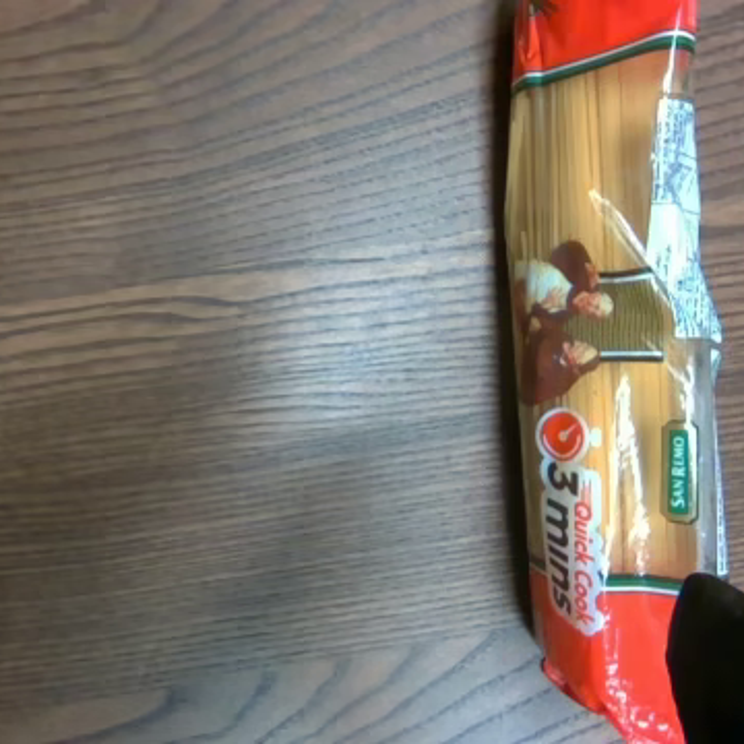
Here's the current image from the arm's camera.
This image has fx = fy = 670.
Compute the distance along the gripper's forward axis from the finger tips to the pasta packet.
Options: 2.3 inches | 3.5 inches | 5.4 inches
5.4 inches
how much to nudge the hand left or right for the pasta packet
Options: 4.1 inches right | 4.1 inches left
4.1 inches right
